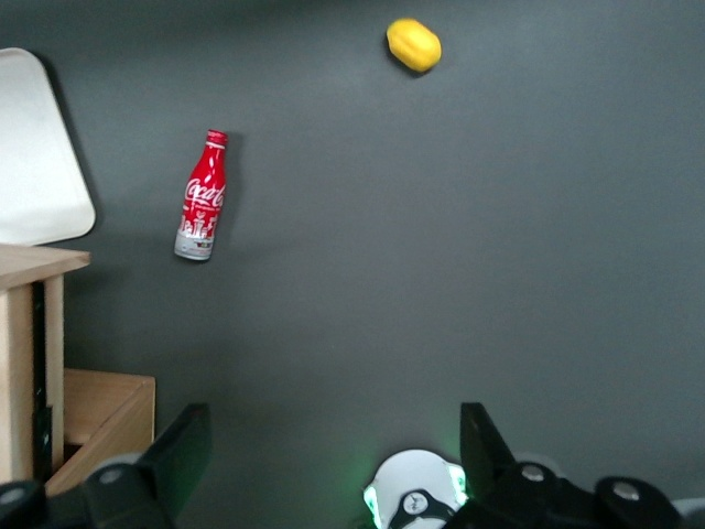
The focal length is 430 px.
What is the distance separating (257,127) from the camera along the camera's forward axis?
0.639m

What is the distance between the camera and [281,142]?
64.6 centimetres

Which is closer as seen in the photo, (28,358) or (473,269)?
(28,358)

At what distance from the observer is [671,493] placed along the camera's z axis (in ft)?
2.765

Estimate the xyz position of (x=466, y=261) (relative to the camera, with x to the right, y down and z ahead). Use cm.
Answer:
(18.2, -0.6, 70.8)

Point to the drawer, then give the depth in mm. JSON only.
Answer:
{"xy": [24, 320], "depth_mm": 426}

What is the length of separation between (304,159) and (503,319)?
430 mm

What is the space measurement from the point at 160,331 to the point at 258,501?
371 millimetres

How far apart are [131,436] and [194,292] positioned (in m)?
0.241

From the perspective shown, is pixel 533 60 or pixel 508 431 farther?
pixel 508 431

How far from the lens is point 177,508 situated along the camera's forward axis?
11.6cm

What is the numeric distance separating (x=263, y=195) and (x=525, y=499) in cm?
62.4

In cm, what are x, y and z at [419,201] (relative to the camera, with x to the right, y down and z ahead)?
(9.9, -10.2, 68.0)

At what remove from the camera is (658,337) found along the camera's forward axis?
0.764m

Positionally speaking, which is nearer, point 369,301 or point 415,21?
point 415,21

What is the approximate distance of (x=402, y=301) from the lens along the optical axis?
716 millimetres

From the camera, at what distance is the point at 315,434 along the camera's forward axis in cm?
76.1

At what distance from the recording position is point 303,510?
795 mm
